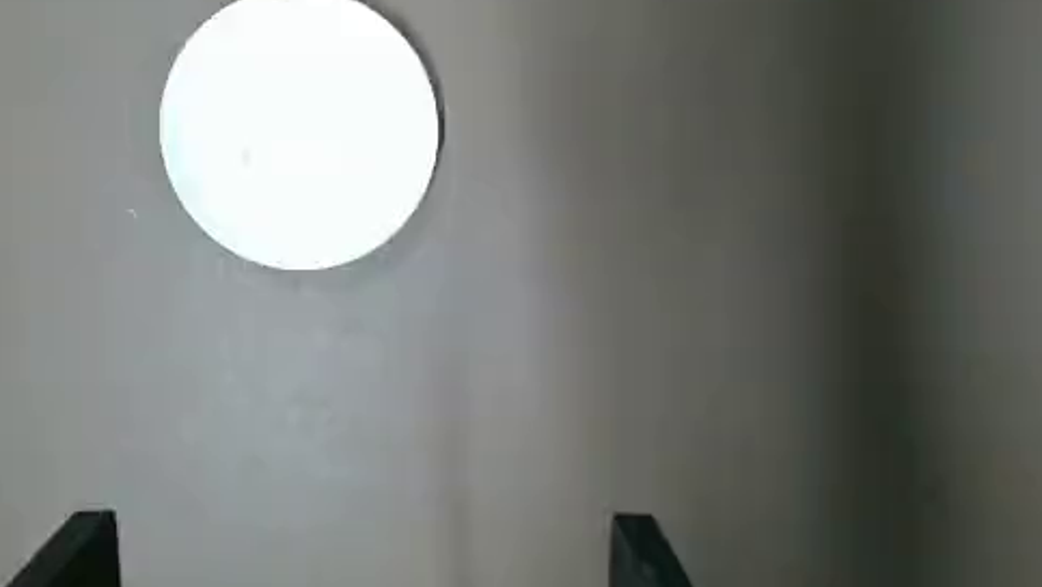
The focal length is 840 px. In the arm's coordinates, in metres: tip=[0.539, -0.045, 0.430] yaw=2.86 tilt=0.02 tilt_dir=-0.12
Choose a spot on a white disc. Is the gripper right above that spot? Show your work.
White disc: pixel (296, 102)
Where the gripper would land: (422, 248)
Gap right in the image ≈ -0.085 m
Gap up in the image ≈ 0.101 m
Image right, in the arm's axes = (cos(yaw), sin(yaw)) = (cos(2.86), sin(2.86)) = (-0.961, 0.278)
Image up, in the arm's axes = (-sin(yaw), cos(yaw)) = (-0.278, -0.961)
Move = gap right × image right + gap up × image up = -0.085 × (-0.961, 0.278) + 0.101 × (-0.278, -0.961) = (0.054, -0.121) m
Goal = tip + move = (0.539, -0.045) + (0.054, -0.121) = (0.593, -0.166) m
Length of the move = √(0.054² + (-0.121)²) = 0.133 m
Lined up (within 0.02 m)? 0.133 ≥ 0.02, so no
